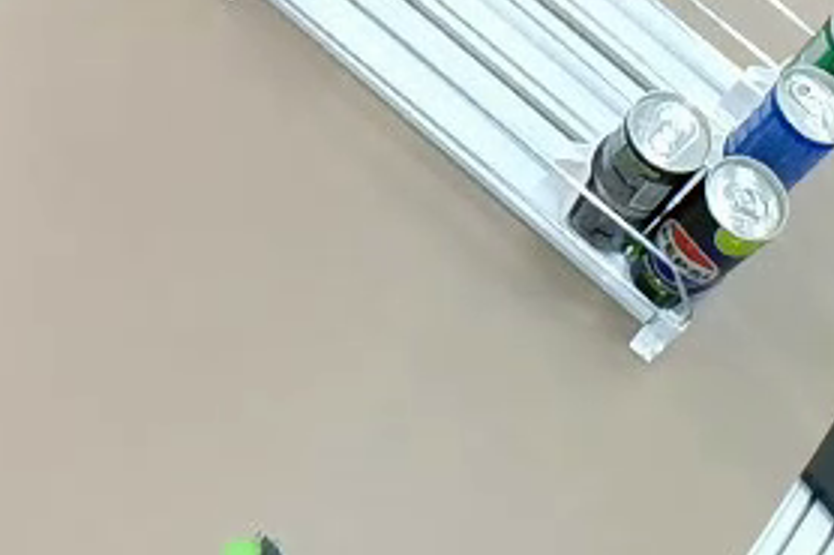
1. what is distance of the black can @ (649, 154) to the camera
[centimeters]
Around 58.3 centimeters.
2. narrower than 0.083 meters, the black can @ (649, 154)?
Yes.
